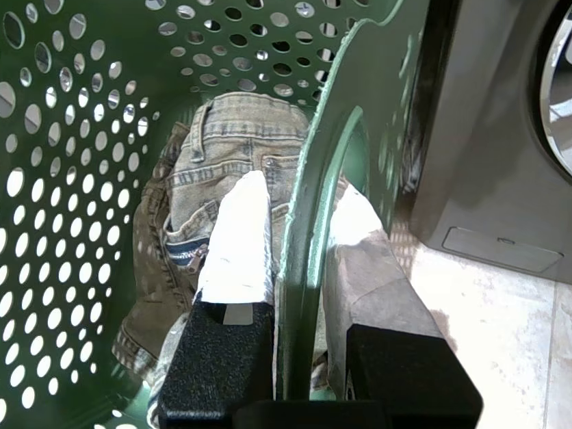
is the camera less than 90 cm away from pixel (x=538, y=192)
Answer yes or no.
Yes.
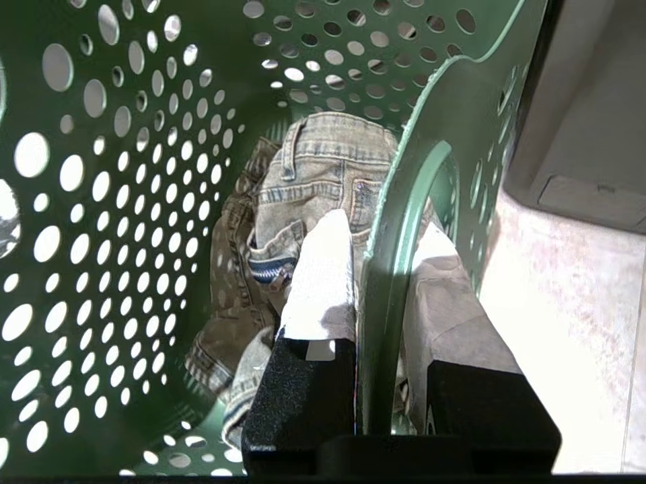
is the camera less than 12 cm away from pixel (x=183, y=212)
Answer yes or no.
No.
